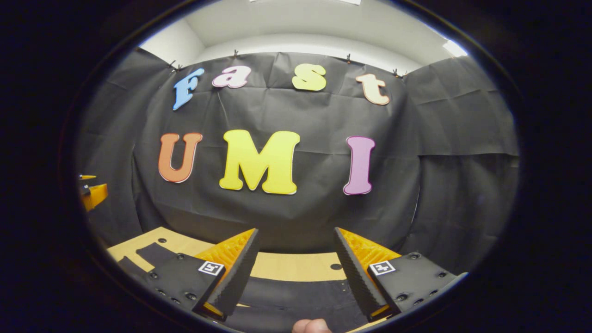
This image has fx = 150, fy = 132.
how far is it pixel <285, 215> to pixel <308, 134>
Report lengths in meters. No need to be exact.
My estimate is 0.32 meters.
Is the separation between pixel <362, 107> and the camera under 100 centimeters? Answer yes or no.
yes
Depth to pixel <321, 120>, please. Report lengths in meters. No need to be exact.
About 0.50 meters.
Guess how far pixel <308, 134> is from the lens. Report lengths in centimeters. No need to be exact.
Estimated at 49 centimeters.
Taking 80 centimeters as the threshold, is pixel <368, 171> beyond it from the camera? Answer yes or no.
no
